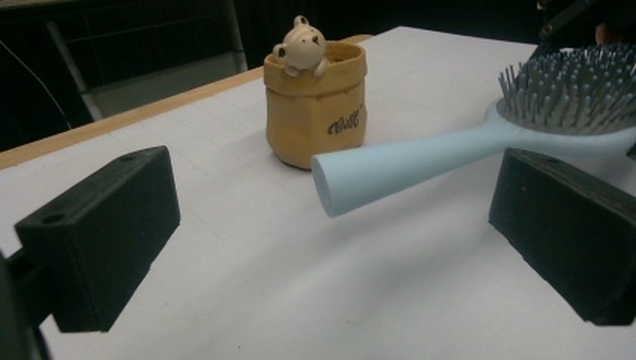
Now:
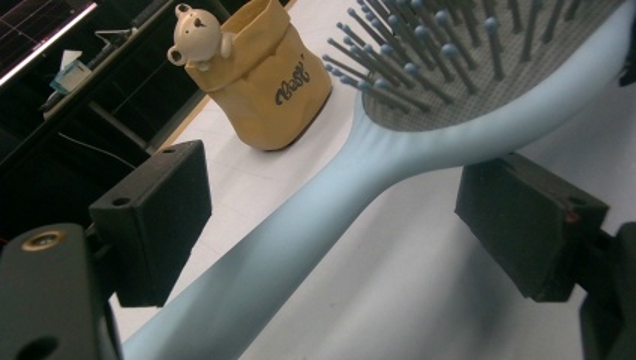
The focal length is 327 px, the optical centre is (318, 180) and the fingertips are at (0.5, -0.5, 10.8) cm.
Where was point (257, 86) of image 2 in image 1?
[322, 110]
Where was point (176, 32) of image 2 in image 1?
[289, 35]
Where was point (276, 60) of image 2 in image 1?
[345, 99]
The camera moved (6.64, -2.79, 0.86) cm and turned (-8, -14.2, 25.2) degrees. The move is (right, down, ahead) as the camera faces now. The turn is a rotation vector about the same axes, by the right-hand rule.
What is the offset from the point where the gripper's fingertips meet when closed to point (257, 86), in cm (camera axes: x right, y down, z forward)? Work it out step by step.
Match in image 1: (322, 110)
Lens distortion: small
With the camera's turn undone = (322, 110) rotated by (8, 14.2, -25.2) degrees = (361, 47)
Disparity in x = 361 - 257 = 104 px
Pixels from centre = 361 - 318 = 43 px
Depth = (focal length * move right - pixels from centre * move ahead) / disparity = (327 * 6.64 - 43 * 0.86) / 104 = (2171.28 - 36.98) / 104 = 2134.3 / 104 = 20.5 cm
Right of the camera = (x - centre x) * depth / focal length = (257 - 318) * 20.5 / 327 = -3.8 cm
Down from the camera = (y - centre y) * depth / focal length = (86 - 180) * 20.5 / 327 = -5.9 cm
From the fingertips = (right, down, depth) - fingertips = (-3.8, -5.9, 20.5) - (0.5, -0.5, 10.8) = (-4.3, -5.4, 9.7) cm
Between the fingers? no
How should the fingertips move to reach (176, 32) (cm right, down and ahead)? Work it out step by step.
Match in image 1: (289, 35)
Lens distortion: small
With the camera's turn undone = (289, 35) rotated by (8, 14.2, -25.2) degrees = (296, -9)
Disparity in x = 296 - 176 = 120 px
Pixels from centre = 296 - 318 = -22 px
Depth = (focal length * move right - pixels from centre * move ahead) / disparity = (327 * 6.64 - (-22) * 0.86) / 120 = (2171.28 - (-18.92)) / 120 = 2190.2 / 120 = 18.3 cm
Right of the camera ≈ -8.0 cm
Down from the camera ≈ -8.4 cm
From the fingertips = (right, down, depth) - fingertips = (-8.0, -8.4, 18.3) - (0.5, -0.5, 10.8) = (-8.5, -7.9, 7.5) cm
Between the fingers? no
